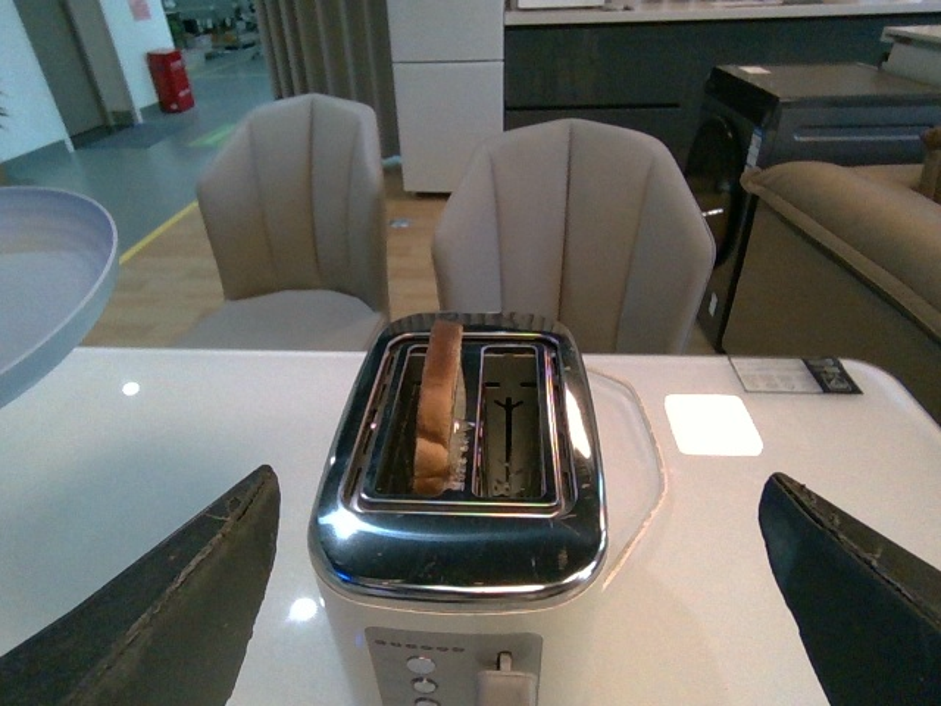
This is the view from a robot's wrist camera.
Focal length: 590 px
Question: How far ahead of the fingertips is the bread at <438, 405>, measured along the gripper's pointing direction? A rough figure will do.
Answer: About 19 centimetres

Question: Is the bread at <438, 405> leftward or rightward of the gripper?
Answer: Left

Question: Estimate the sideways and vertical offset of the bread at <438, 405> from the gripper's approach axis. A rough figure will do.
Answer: 3 centimetres to the left; 11 centimetres down

